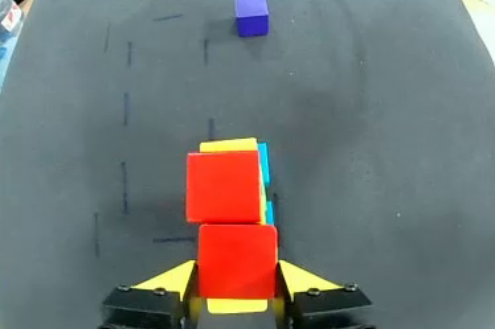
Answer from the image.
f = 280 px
Let's figure out how wide the red cube is. I need it in mm.
30 mm.

